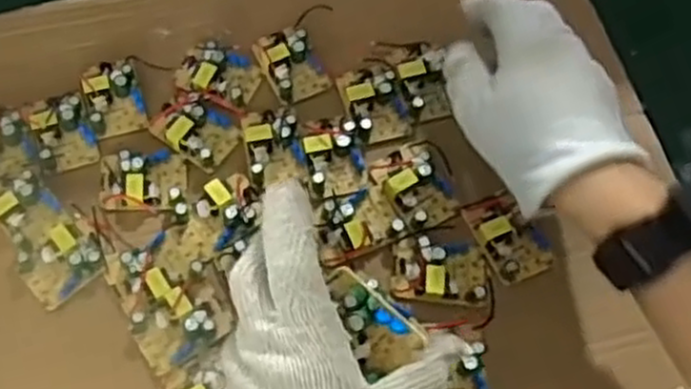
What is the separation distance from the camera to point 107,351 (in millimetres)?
405

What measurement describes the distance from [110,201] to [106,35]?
0.388 feet

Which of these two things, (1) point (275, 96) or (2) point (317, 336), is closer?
(2) point (317, 336)

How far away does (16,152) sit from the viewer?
0.443m

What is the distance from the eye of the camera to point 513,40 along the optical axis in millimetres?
403

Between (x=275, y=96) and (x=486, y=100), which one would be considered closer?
(x=486, y=100)

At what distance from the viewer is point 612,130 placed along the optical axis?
0.395 meters

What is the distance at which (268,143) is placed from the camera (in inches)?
18.17

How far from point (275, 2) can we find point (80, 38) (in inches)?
5.16

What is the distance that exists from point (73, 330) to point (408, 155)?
8.75 inches

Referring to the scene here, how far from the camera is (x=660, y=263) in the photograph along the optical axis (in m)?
0.360

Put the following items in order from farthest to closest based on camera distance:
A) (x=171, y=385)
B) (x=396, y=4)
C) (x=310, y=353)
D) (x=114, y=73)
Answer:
(x=396, y=4) → (x=114, y=73) → (x=171, y=385) → (x=310, y=353)

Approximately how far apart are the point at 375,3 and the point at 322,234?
161 mm

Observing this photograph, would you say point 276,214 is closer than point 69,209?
Yes

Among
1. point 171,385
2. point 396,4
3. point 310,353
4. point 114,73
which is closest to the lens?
point 310,353

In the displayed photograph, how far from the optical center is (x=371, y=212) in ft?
1.505

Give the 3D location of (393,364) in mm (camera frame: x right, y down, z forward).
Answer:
(21, 78, 356)

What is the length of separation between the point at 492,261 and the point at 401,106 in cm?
10.9

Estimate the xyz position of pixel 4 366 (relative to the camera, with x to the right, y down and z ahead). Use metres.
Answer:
(-0.188, 0.095, 0.397)

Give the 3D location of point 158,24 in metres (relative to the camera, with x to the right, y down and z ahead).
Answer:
(-0.123, -0.113, 0.491)

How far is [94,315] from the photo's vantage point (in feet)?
1.350

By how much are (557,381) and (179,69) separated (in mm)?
291

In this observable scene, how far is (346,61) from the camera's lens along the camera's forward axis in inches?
19.32
